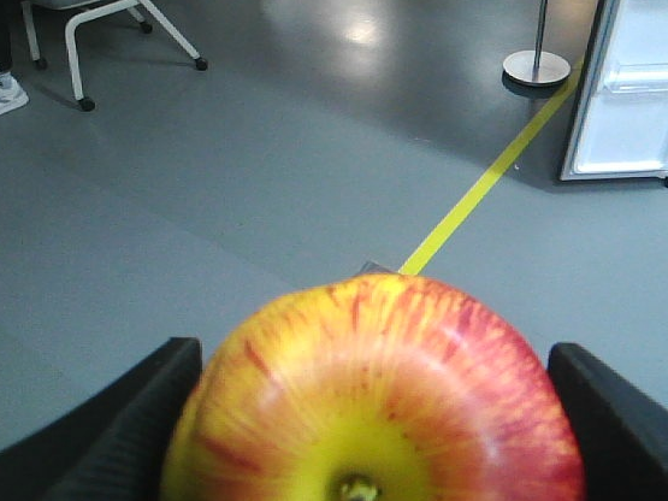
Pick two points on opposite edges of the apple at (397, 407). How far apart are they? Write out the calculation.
Physical size ≈ 6.1 cm
Edges: (184, 407), (561, 407)
Size in pixels = 561 - 184 = 377 px
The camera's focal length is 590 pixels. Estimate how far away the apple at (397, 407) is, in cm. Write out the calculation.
Depth = focal length × physical size / size in pixels = 590 × 6.1 / 377 = 9.5 cm
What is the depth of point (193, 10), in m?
3.06
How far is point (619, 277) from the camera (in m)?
1.67
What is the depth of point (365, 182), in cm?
201.6
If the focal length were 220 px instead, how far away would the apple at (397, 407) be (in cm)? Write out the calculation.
Depth = focal length × physical size / size in pixels = 220 × 6.1 / 377 = 3.6 cm
